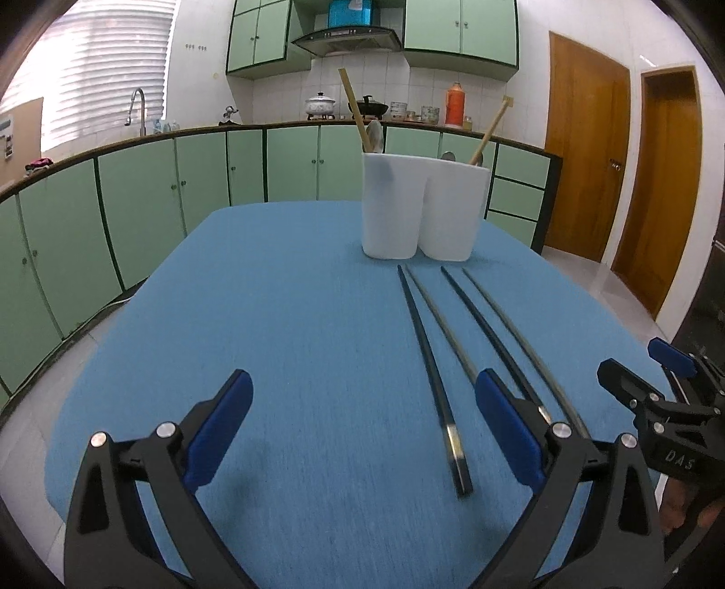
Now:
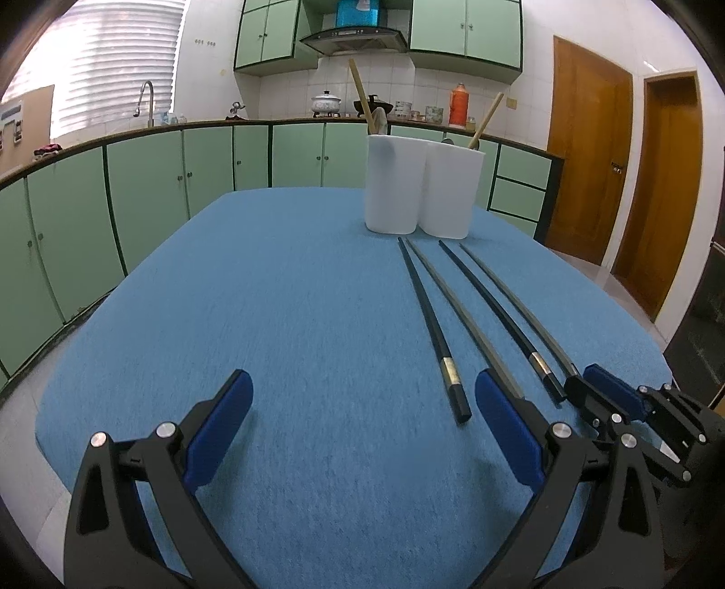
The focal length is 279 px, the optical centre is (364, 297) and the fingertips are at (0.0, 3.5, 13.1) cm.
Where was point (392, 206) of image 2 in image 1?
[391, 231]
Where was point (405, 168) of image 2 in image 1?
[404, 190]
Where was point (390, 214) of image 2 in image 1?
[389, 239]
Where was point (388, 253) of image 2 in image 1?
[387, 285]
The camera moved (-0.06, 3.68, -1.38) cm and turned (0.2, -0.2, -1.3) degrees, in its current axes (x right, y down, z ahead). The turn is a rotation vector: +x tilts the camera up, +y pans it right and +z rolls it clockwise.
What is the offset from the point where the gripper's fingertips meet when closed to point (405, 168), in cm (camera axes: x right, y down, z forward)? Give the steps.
Same point in image 1: (404, 190)
Lens distortion: too large to triangulate
Estimated depth ≈ 30.1 cm
Right of the camera ≈ 4.8 cm
Down from the camera ≈ -15.2 cm
Offset = (right, down, depth) - fingertips = (4.8, -15.2, 30.1) - (0.0, 3.5, 13.1) = (4.8, -18.7, 17.0) cm
Between the fingers? no
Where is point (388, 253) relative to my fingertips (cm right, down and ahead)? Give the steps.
Same point in image 1: (387, 285)
Lens distortion: small
Without the rotation = (387, 285) rotated by (-0.2, 0.2, 1.3) degrees = (388, 287)
Disparity in y = 287 - 253 = 34 px
Pixels from centre = 287 - 297 = -10 px
Depth = (focal length · move down - pixels from centre · move ahead) / disparity = (279 · 3.68 - (-10) · (-1.38)) / 34 = (1026.72 - 13.8) / 34 = 1012.92 / 34 = 29.8 cm
Right of the camera = (x - centre x) · depth / focal length = (388 - 364) · 29.8 / 279 = 2.6 cm
Down from the camera = (y - centre y) · depth / focal length = (253 - 297) · 29.8 / 279 = -4.7 cm
Offset = (right, down, depth) - fingertips = (2.6, -4.7, 29.8) - (0.0, 3.5, 13.1) = (2.6, -8.2, 16.7) cm
Between the fingers? no
